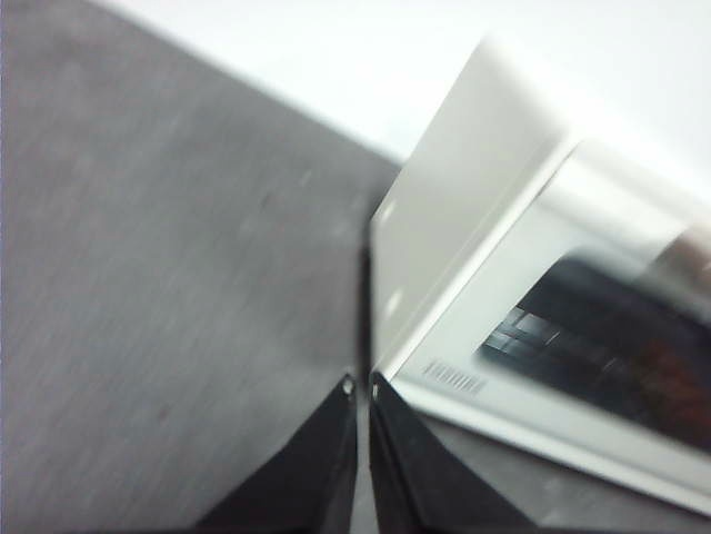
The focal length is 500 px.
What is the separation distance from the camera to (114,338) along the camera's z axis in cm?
27.5

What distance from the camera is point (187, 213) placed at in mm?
392

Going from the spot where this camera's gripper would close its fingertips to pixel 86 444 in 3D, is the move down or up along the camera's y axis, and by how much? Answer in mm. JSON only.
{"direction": "down", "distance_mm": 52}

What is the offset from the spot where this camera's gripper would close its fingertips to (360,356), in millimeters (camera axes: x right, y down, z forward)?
(-2, 37, 230)

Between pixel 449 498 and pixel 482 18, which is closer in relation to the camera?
pixel 449 498

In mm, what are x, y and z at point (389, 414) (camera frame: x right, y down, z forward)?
(5, 28, 95)

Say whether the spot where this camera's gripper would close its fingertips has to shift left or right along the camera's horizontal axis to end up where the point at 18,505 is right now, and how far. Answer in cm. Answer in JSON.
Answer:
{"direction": "left", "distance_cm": 13.5}

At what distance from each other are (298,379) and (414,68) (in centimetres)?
48.9

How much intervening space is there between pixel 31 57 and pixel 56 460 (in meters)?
0.401

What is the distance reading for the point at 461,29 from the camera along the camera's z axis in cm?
62.9

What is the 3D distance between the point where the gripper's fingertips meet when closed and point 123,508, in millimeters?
151

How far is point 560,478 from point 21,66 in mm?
553

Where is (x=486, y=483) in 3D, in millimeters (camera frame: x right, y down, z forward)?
(18, 31, 73)

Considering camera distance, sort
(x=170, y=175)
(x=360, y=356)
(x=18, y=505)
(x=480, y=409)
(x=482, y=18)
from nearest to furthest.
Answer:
(x=18, y=505) → (x=480, y=409) → (x=360, y=356) → (x=170, y=175) → (x=482, y=18)

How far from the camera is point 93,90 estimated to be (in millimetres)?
466

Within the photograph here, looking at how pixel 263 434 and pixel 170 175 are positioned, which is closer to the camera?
pixel 263 434

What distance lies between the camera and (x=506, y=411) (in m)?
0.330

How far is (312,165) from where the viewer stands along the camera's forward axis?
1.895 feet

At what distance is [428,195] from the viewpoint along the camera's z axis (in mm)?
358

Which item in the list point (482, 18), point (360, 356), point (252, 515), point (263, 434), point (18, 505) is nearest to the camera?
point (252, 515)

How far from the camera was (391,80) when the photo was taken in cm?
67.0

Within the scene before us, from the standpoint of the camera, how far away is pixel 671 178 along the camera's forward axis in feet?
0.769

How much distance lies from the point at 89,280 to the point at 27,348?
2.30 inches

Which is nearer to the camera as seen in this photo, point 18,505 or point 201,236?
point 18,505

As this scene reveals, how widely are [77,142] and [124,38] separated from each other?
265mm

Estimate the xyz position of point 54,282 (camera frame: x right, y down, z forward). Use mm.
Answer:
(-173, 8, 283)

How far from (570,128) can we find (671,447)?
25.7 centimetres
